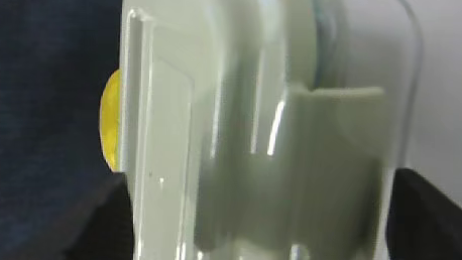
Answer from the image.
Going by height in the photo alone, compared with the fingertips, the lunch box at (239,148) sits higher.
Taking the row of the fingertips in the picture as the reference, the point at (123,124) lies above it.
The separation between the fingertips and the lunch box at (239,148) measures 2.4 cm.
